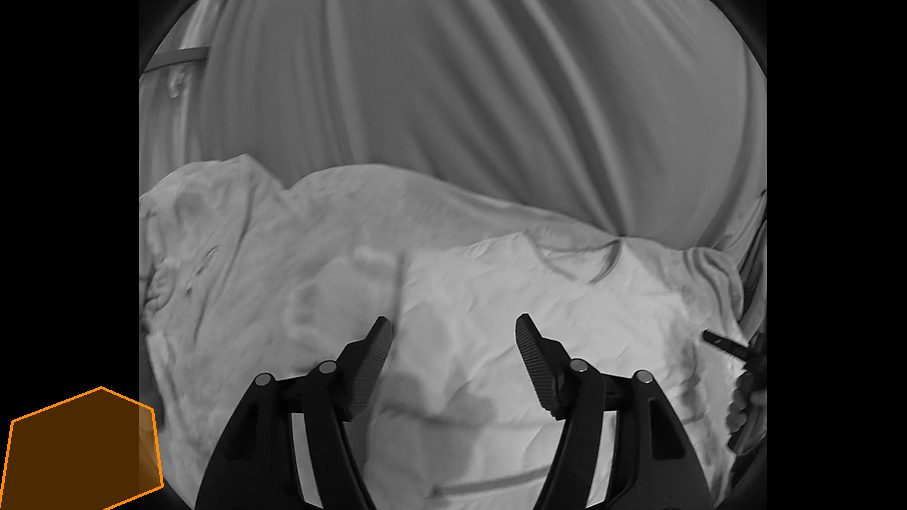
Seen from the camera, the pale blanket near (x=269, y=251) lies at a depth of 302 mm.
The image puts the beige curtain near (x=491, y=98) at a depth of 315 mm.
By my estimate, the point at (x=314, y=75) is 288 mm from the camera.
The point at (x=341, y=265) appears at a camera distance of 313 mm.
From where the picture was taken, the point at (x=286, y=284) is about 277 mm away.
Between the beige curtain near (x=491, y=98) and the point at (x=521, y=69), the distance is 70 mm.
